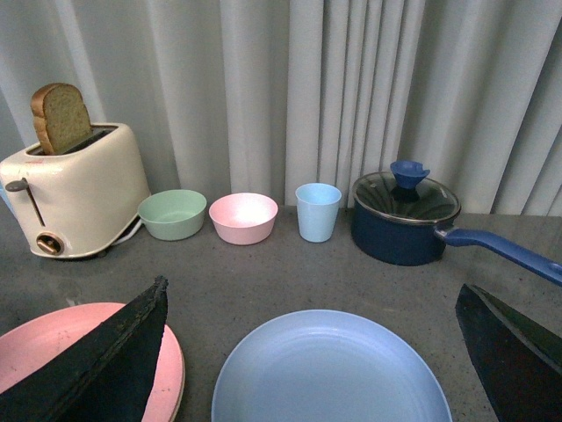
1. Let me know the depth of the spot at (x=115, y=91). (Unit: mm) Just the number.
623
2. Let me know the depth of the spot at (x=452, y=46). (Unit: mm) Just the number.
539
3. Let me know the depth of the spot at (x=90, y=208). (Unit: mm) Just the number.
516
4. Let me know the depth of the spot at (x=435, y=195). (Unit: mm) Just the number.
551
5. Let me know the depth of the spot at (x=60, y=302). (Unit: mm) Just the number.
471
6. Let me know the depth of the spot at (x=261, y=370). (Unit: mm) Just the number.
374
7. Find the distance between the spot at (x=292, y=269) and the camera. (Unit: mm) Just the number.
532
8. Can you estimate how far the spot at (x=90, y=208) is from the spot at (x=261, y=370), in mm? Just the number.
345
